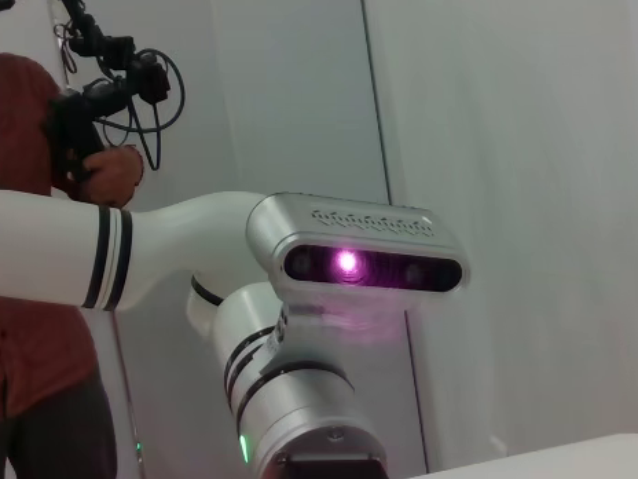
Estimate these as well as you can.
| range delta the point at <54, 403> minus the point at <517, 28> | 0.6 feet |
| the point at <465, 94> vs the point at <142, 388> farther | the point at <142, 388> |
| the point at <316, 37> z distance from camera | 4.9 feet |
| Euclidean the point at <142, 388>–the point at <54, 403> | 1.1 feet |
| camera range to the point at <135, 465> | 5.2 feet |
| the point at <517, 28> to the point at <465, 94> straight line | 0.6 feet |
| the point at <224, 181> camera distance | 5.0 feet |
